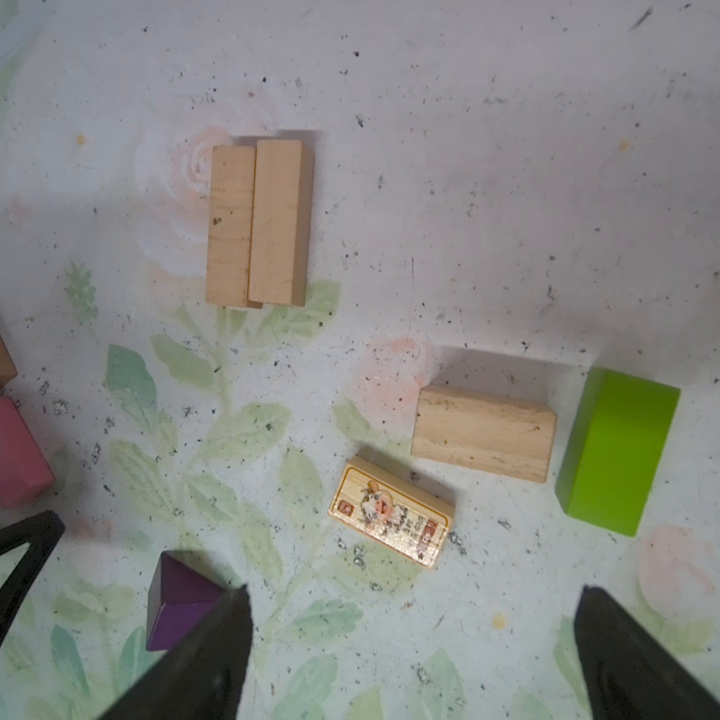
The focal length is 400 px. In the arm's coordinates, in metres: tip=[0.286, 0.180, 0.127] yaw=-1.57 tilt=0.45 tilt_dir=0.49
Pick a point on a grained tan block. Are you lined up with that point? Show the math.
Grained tan block: pixel (483, 434)
Where the gripper would land: (459, 468)
Gap right in the image ≈ 0.013 m
Gap up in the image ≈ 0.023 m
Image right, in the arm's axes = (cos(yaw), sin(yaw)) = (cos(-1.57), sin(-1.57)) = (0.001, -1.000)
Image up, in the arm's axes = (-sin(yaw), cos(yaw)) = (1.000, 0.001)
Move = gap right × image right + gap up × image up = 0.013 × (0.001, -1.000) + 0.023 × (1.000, 0.001) = (0.023, -0.013) m
Goal = tip + move = (0.286, 0.180) + (0.023, -0.013) = (0.309, 0.167) m
Distance to move = √(0.023² + (-0.013)²) = 0.026 m
Lined up (within 0.02 m)? 0.026 ≥ 0.02, so no
